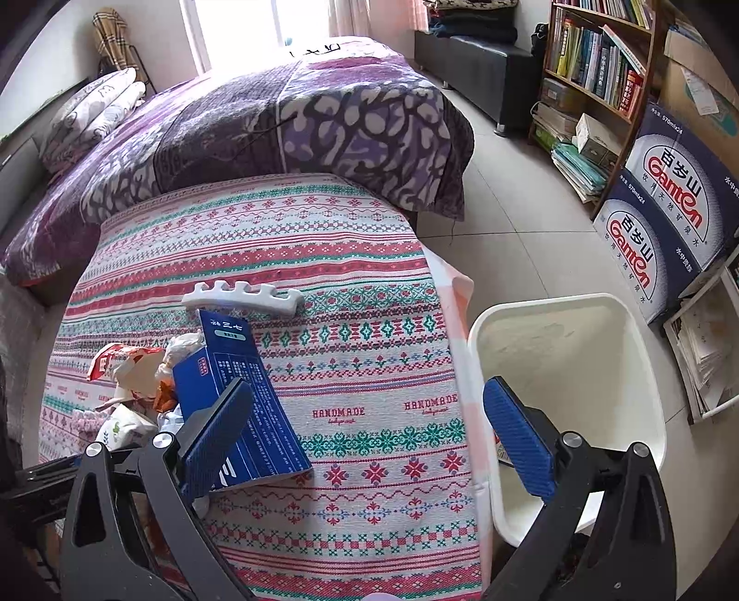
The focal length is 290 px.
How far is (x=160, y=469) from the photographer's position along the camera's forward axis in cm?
5.0

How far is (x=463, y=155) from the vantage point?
0.462 metres

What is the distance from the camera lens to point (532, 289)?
56.5 centimetres

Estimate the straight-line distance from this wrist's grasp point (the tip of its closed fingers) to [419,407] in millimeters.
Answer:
94

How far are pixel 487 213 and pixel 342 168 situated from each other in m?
0.454

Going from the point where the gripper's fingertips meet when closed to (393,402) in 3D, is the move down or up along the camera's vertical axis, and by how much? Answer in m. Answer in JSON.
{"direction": "down", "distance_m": 0.040}

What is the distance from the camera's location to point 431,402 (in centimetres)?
20.5

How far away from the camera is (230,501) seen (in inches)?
6.55

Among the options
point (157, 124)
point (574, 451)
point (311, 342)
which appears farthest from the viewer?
point (157, 124)

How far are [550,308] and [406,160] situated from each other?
0.300 meters

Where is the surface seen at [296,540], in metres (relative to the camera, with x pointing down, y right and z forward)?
(0.177, -0.054, 0.151)

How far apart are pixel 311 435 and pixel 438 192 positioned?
43.0cm

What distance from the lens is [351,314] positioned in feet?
0.816

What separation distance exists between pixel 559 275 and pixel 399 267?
1.731 ft

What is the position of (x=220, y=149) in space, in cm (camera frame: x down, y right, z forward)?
(-25.8, -25.1, 38.2)

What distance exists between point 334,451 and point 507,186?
0.869 meters

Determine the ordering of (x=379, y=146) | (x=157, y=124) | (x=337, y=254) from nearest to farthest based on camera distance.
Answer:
(x=337, y=254) → (x=379, y=146) → (x=157, y=124)

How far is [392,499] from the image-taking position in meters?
0.169

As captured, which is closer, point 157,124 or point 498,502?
point 498,502

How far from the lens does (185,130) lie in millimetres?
380

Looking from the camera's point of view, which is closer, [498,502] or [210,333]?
[498,502]

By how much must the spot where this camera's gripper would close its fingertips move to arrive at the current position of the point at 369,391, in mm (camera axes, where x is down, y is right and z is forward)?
(33, -1, 85)

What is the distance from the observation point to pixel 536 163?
0.842m

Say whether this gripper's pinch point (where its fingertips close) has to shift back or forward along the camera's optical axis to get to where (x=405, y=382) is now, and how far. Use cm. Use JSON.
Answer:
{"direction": "forward", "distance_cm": 8.7}

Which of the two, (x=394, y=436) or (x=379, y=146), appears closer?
(x=394, y=436)

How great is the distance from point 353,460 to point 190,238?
1.063 feet

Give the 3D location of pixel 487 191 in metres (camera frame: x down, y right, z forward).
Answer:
(-0.327, 0.349, 0.748)
